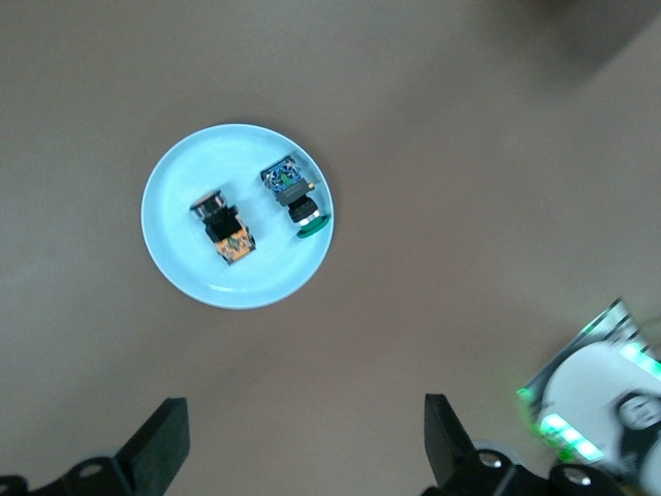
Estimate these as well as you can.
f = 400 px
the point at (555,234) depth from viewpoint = 513 millimetres
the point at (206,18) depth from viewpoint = 354 millimetres
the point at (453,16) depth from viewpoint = 406 millimetres
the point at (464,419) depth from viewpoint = 565 millimetres
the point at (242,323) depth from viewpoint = 443 millimetres
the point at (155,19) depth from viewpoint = 345 millimetres
